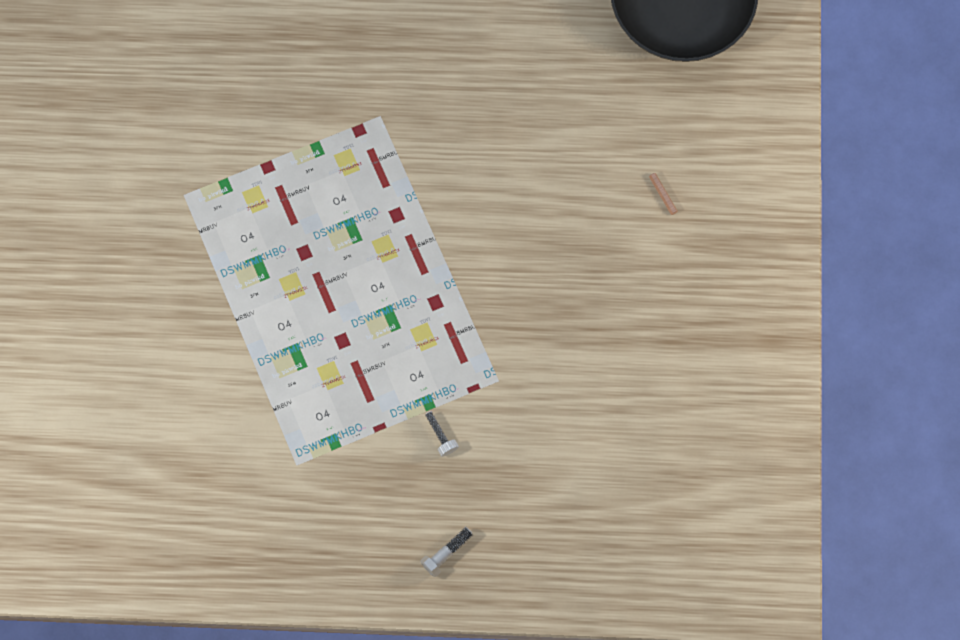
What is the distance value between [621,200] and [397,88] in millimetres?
251

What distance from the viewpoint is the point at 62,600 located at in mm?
2206

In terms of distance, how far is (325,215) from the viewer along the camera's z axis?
2.312 metres

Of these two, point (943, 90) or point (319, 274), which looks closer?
point (319, 274)

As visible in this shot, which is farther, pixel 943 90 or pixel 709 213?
pixel 943 90

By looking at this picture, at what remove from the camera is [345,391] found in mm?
2262

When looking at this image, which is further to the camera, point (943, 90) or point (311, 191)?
point (943, 90)

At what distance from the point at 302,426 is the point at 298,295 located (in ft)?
0.430

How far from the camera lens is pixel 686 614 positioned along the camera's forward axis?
86.61 inches

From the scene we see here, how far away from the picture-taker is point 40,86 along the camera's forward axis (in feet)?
7.717

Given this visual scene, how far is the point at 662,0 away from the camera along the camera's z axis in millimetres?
2371

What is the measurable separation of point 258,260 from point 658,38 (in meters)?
0.458

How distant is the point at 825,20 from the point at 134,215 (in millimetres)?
1260

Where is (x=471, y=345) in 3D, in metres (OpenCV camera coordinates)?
(-0.008, 0.025, 2.274)

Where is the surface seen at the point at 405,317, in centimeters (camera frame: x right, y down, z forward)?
(-7.2, -0.2, 228.2)

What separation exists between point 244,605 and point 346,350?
0.264 metres

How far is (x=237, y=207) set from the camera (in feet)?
7.594

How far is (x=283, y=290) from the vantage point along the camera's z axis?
2.291 metres

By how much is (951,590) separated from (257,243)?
115.6cm

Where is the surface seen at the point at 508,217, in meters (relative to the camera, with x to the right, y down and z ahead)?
(0.028, -0.101, 2.311)

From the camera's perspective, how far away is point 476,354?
7.452ft
